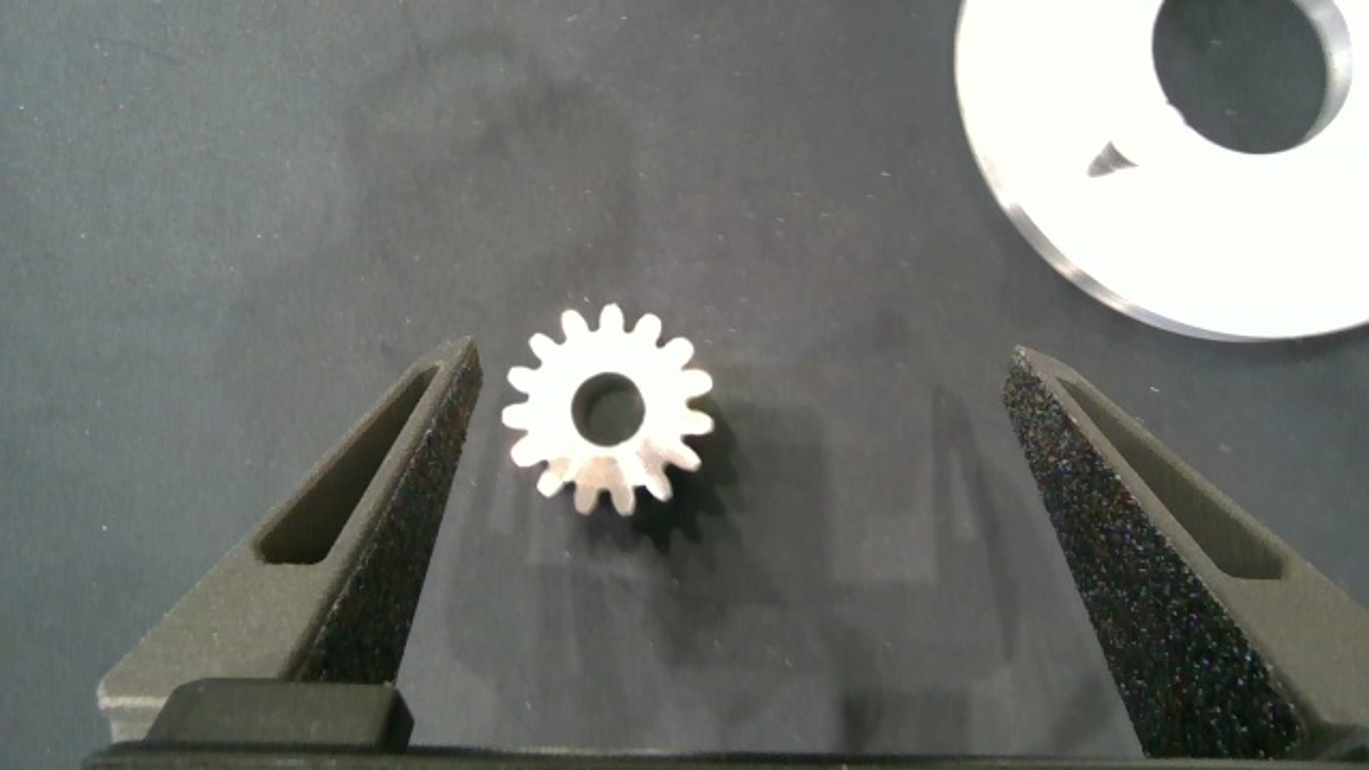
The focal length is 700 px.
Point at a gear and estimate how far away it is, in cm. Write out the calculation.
Pixel: (614, 469)
Edge pixels: (512, 404), (704, 413)
Size in the image = √((704 - 512)² + (413 - 404)²) = 192 px
Real size ≈ 3.8 cm
Distance from the camera = focal length × real size / size in the image = 700 × 3.8 / 192 = 13.9 cm
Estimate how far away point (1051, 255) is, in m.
0.166
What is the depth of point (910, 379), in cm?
16.6
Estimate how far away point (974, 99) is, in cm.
16.7
